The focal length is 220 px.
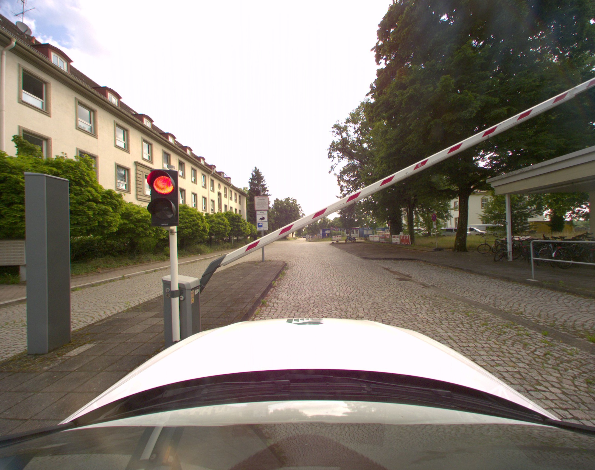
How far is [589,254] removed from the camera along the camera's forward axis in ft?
23.2

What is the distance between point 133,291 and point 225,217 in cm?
2400

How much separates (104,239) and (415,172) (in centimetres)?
1693

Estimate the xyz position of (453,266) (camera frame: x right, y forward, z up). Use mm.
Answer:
(6637, 9735, -1413)

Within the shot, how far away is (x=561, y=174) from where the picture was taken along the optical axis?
7.63 meters

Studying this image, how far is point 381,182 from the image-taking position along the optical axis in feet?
48.5

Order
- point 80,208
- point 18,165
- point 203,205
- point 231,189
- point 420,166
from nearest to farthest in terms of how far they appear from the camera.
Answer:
point 420,166
point 18,165
point 80,208
point 203,205
point 231,189

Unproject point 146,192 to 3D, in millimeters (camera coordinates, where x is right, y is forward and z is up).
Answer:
(-15711, 22569, 4150)

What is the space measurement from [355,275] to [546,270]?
248 inches

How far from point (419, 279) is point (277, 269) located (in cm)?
544

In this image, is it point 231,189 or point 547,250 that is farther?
point 231,189

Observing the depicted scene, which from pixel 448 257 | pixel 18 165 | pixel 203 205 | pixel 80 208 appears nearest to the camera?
pixel 18 165

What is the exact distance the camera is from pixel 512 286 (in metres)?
6.20

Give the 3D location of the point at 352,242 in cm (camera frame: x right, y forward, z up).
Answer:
(897, 3955, -150)

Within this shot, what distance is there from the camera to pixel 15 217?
7692mm

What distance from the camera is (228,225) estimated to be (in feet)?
87.9

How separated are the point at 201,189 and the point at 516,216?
46437 millimetres

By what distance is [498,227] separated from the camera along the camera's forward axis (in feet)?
117

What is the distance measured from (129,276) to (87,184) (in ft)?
14.6

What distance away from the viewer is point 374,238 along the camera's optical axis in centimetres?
3644

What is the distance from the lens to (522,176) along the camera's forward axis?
29.4ft

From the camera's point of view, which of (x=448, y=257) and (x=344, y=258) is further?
(x=344, y=258)

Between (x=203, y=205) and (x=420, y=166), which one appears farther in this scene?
(x=203, y=205)
